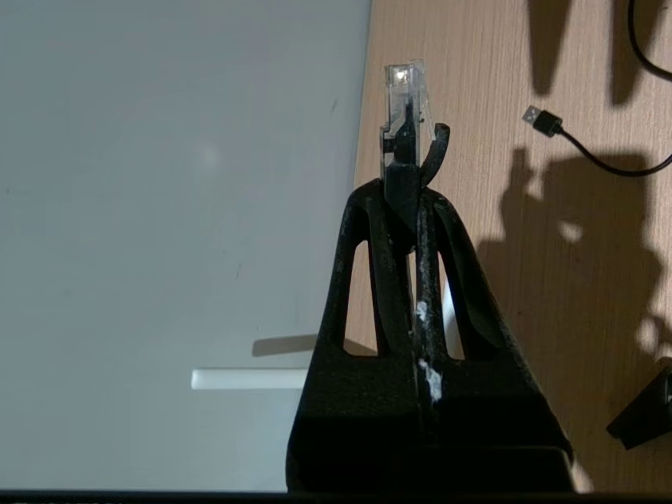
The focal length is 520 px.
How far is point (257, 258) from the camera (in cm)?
44.2
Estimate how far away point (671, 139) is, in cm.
30.7
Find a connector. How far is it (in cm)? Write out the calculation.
Pixel: (546, 123)
Opposite edges: (524, 112), (559, 129)
Apparent span = √((559 − 524)² + (129 − 112)²) = 39 px
Actual span ≈ 2.8 cm
Depth = focal length × actual span / apparent span = 520 × 2.8 / 39 = 37.3 cm
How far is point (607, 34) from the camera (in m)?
0.336
